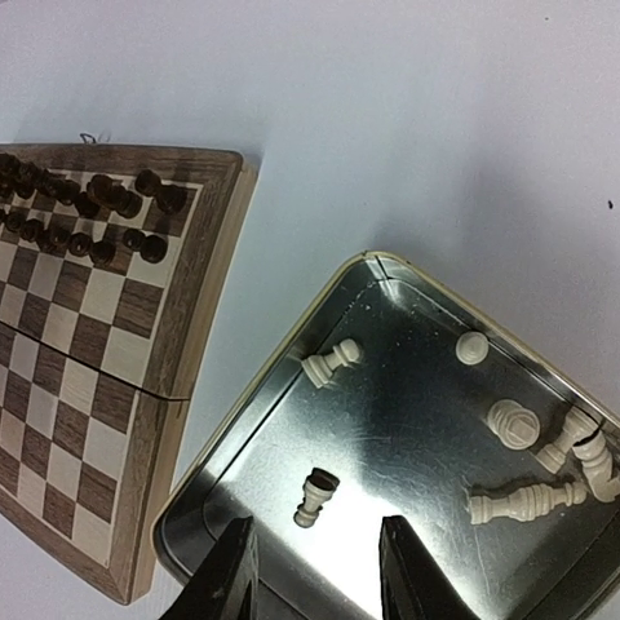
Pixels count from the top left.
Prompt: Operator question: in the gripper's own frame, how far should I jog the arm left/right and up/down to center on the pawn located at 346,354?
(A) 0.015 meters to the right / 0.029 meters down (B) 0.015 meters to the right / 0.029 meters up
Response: A

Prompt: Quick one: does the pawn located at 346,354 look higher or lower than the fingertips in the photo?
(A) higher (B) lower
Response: A

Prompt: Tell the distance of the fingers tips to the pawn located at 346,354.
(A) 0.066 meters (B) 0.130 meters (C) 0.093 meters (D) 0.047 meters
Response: B

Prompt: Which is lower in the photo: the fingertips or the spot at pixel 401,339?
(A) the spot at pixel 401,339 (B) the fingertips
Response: B

